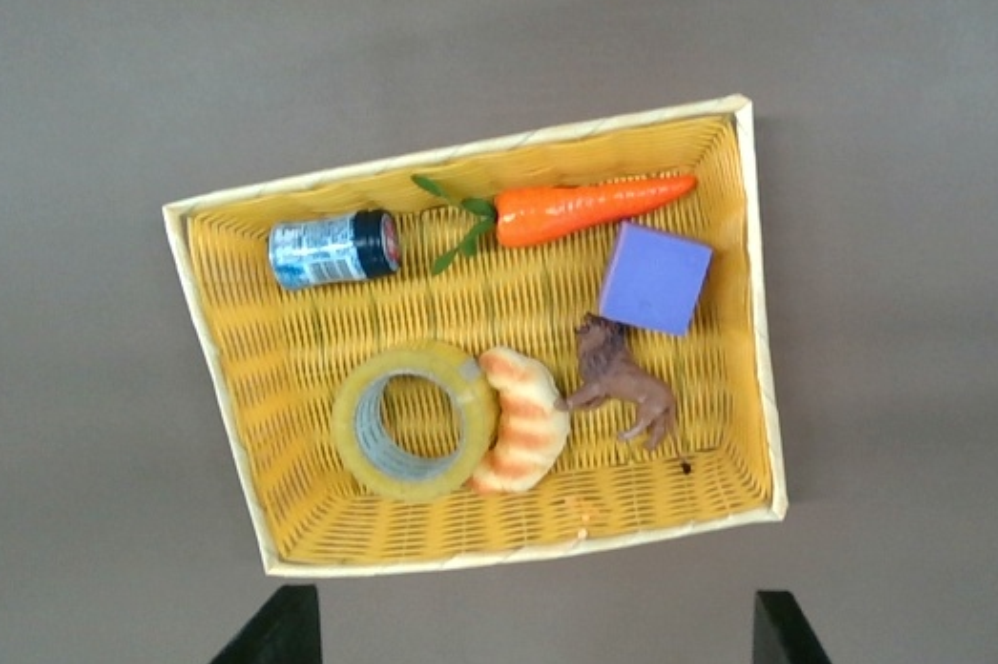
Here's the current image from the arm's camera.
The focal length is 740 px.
From the camera's view, to catch the purple block at (657, 269) before it topples sideways into the tape at (390, 470), put the support on its left or right side? left
Were the tape at (390, 470) moved across to the gripper's other side, would it appear left of the gripper in the image? no
